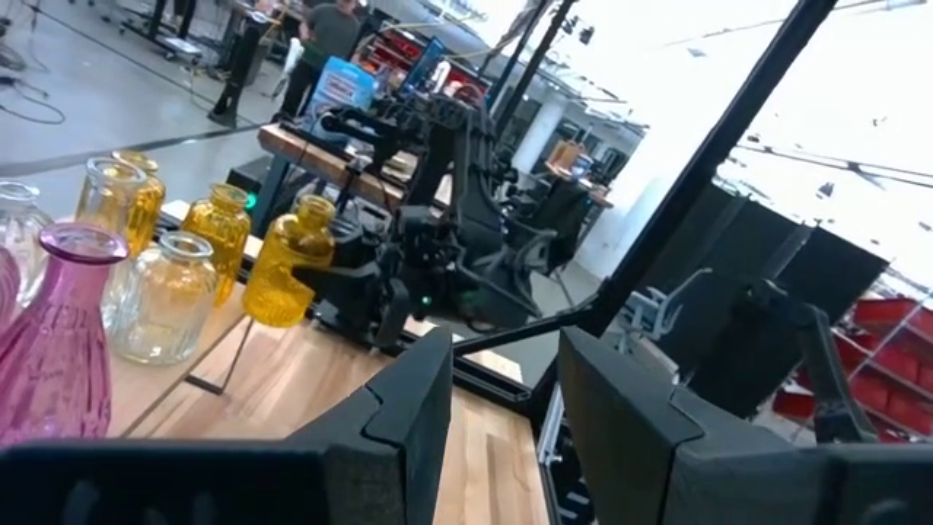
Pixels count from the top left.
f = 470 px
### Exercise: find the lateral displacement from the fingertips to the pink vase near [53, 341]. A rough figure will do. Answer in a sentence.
That's 215mm to the left.

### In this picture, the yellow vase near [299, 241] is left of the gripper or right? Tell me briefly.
Left, no doubt.

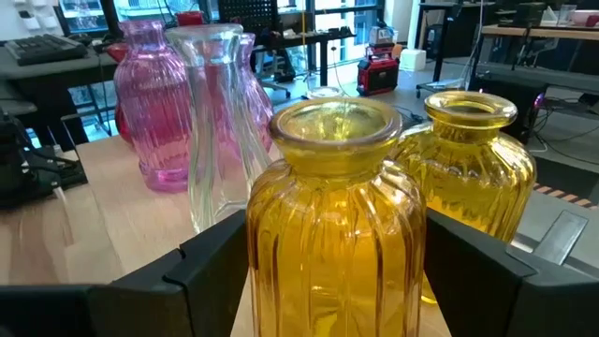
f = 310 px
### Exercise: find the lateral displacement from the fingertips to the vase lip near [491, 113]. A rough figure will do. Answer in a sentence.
That's 64mm to the right.

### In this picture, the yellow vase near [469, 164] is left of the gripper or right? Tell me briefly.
Right, no doubt.

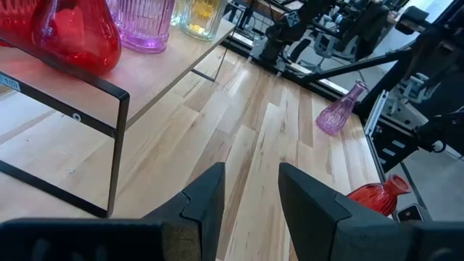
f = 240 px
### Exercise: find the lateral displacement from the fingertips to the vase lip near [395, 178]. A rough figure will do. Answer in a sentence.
That's 254mm to the right.

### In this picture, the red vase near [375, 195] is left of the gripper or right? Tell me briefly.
Right, no doubt.

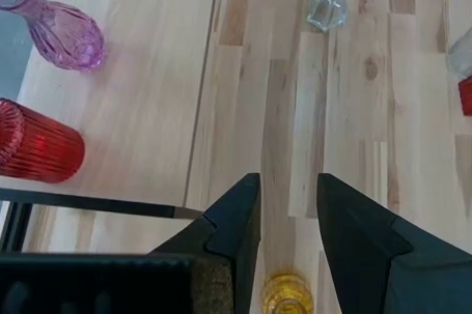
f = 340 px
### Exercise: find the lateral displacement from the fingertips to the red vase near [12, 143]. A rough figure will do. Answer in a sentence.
That's 200mm to the left.

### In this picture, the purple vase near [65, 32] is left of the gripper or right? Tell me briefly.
Left, no doubt.

